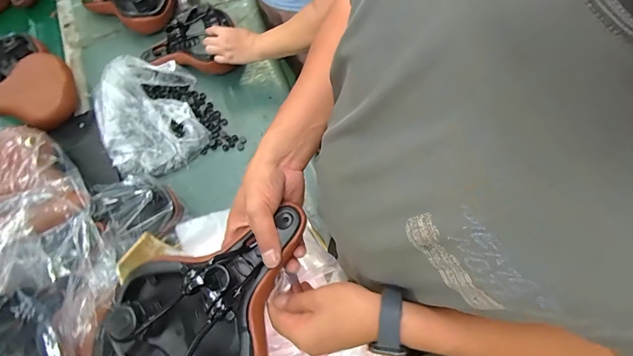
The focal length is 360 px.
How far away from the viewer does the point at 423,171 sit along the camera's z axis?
0.247 meters

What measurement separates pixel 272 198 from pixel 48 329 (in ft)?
1.152

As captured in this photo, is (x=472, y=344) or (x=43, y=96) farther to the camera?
(x=43, y=96)

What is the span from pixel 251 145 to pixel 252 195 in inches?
19.13

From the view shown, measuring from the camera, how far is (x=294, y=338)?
389 mm

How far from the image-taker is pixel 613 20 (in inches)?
5.46

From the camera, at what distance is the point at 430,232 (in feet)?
0.857

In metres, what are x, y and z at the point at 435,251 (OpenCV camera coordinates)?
(0.088, 0.055, 0.272)

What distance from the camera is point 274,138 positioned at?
1.424 ft

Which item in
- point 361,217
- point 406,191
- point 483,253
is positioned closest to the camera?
point 483,253

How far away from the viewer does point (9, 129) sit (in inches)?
31.08

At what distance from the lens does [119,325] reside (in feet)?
1.213

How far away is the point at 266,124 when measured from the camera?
890 millimetres

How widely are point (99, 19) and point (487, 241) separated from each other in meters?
1.171

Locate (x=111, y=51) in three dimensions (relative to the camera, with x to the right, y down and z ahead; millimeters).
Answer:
(-553, -341, 984)

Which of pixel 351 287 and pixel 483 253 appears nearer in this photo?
pixel 483 253

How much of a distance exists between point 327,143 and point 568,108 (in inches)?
9.36

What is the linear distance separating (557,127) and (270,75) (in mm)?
842

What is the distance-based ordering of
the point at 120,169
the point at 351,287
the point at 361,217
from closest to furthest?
the point at 361,217, the point at 351,287, the point at 120,169

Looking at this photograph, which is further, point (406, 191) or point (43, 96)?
point (43, 96)

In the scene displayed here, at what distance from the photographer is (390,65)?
24.2 cm

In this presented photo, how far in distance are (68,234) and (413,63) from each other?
0.678 metres

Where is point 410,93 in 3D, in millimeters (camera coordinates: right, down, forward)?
(61, -55, 237)
